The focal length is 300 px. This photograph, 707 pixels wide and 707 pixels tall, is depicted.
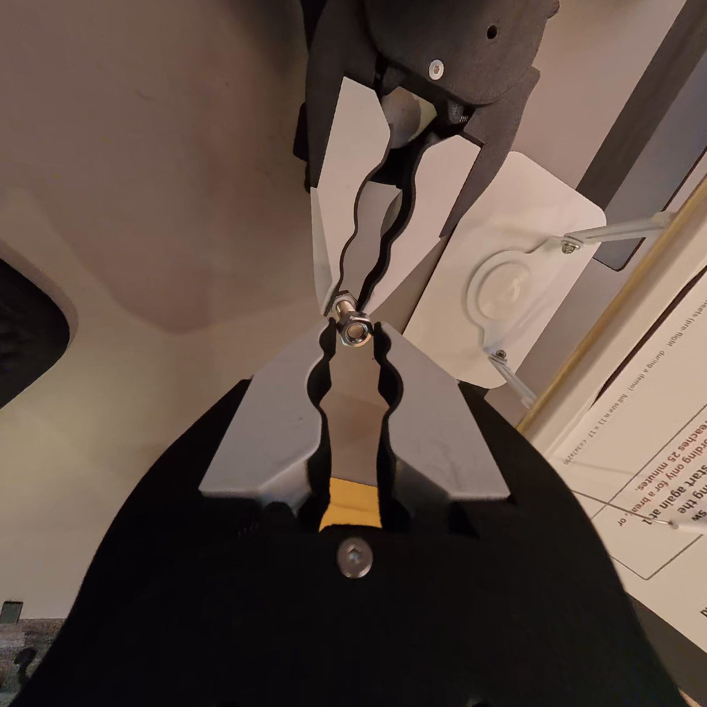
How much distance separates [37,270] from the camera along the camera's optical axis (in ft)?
0.796

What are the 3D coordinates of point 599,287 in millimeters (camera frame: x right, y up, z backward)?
(295, 79, -356)

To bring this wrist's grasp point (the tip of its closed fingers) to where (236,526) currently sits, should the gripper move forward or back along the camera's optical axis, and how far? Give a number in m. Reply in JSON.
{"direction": "back", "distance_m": 0.095}

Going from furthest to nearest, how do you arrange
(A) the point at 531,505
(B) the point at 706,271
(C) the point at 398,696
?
(B) the point at 706,271, (A) the point at 531,505, (C) the point at 398,696

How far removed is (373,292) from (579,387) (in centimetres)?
12.9

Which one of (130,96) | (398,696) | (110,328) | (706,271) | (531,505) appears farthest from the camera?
(110,328)

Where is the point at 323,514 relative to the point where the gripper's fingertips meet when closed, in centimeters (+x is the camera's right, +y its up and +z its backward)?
(-3.4, -19.4, -17.8)

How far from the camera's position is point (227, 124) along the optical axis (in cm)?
22.8

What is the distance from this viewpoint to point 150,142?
22.4cm

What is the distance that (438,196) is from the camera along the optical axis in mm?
142

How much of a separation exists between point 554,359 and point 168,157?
0.466 m

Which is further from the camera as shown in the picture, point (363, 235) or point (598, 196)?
point (598, 196)

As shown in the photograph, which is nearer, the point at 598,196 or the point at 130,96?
the point at 130,96

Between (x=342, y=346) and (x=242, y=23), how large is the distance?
260mm

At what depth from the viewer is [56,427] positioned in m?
0.299

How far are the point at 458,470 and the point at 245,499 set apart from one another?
4.7 cm

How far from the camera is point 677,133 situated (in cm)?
29.7

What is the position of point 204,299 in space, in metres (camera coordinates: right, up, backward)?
(-0.139, 0.051, -0.277)

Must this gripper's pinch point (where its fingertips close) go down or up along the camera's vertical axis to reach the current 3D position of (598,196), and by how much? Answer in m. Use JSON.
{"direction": "up", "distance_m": 0.149}

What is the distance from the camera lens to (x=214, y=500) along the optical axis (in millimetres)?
62

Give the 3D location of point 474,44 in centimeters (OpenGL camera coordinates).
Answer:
(4.6, 11.8, -11.3)

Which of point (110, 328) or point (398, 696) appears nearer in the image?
point (398, 696)

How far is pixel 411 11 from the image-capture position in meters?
0.106

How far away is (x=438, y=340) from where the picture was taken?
13.40 inches

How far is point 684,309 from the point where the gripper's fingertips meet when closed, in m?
0.174

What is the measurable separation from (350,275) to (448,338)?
136 millimetres

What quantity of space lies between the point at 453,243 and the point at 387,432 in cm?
27.1
